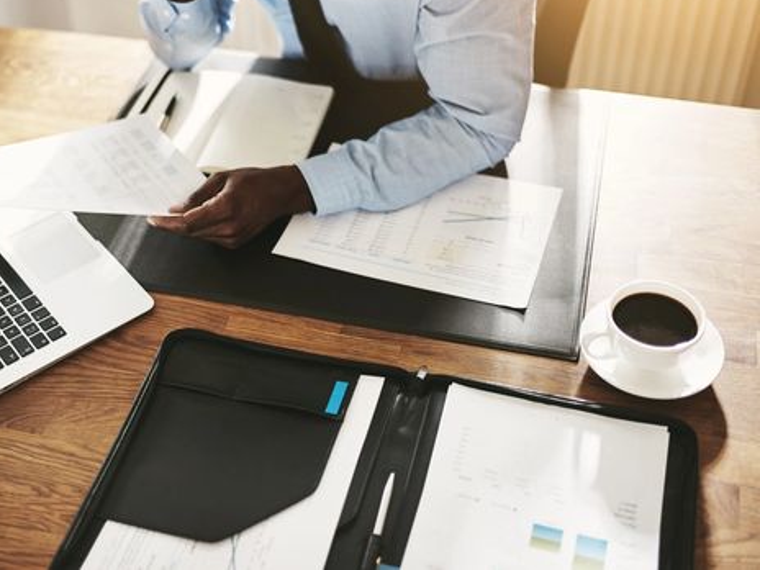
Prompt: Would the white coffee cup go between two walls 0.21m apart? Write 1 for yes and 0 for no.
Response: 1

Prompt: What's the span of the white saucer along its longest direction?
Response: around 0.13m

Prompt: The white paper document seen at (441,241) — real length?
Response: around 0.28m

